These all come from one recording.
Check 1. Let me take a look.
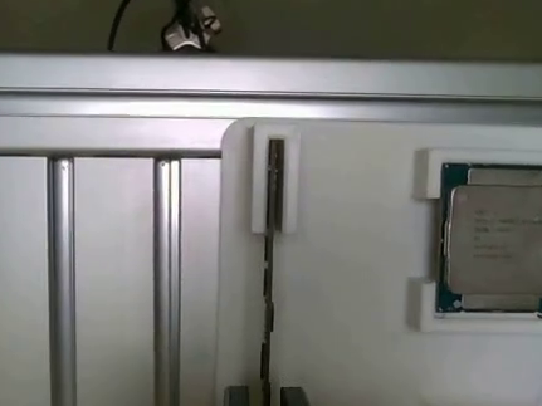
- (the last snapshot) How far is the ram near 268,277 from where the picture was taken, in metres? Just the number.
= 0.176
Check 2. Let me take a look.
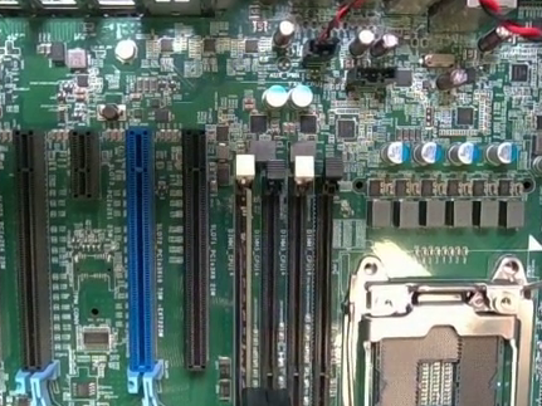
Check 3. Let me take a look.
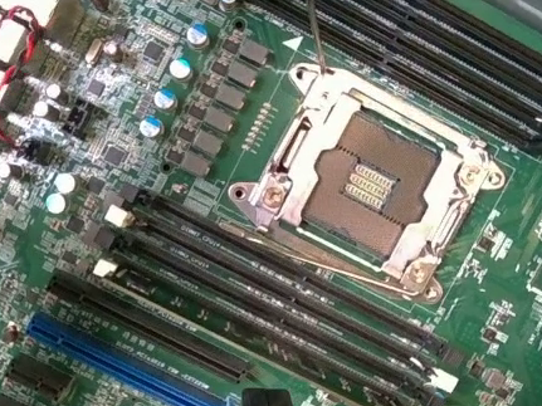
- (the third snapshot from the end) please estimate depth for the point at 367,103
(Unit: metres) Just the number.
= 0.192
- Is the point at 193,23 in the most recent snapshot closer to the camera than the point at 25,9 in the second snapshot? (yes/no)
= No
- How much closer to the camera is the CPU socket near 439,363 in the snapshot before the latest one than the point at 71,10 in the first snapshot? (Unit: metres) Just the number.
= 0.788
